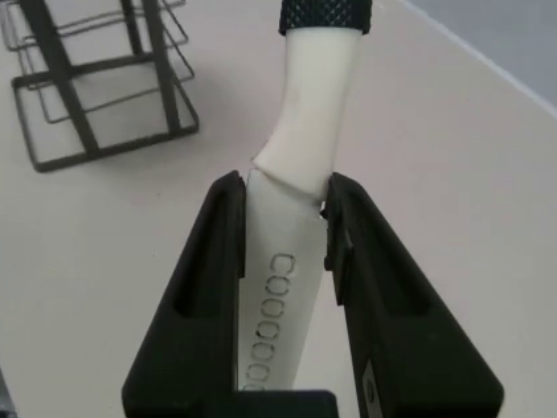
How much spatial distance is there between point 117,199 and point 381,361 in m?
0.29

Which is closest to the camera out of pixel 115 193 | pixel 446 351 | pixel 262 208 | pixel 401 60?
pixel 446 351

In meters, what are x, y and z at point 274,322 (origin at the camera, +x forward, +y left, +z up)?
(0.130, 0.001, -0.034)

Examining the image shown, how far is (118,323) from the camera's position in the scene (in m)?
0.28

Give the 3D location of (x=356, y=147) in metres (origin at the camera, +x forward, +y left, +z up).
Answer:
(0.371, -0.066, 0.053)

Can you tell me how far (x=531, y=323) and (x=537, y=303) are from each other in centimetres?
1.7

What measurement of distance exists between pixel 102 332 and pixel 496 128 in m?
0.37

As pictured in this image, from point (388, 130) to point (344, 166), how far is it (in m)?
0.06

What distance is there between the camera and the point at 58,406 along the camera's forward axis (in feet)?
0.82

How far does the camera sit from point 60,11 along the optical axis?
430 millimetres

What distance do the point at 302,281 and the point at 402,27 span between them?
1.374ft

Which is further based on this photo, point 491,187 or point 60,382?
point 491,187

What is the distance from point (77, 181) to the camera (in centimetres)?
32.7

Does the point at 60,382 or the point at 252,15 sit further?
the point at 252,15

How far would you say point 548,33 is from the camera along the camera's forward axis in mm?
463

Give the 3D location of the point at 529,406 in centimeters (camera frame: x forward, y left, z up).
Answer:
(27.8, -15.6, -12.3)

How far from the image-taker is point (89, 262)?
0.30 m

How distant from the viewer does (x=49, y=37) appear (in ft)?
0.89

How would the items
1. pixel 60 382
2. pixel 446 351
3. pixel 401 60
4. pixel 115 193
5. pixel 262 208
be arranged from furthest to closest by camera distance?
pixel 401 60 > pixel 115 193 > pixel 60 382 > pixel 262 208 > pixel 446 351

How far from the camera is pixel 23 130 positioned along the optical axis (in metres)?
0.34

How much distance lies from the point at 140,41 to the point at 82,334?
28.1 centimetres

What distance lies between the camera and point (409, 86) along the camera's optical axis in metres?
0.42

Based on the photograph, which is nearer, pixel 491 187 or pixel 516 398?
pixel 516 398
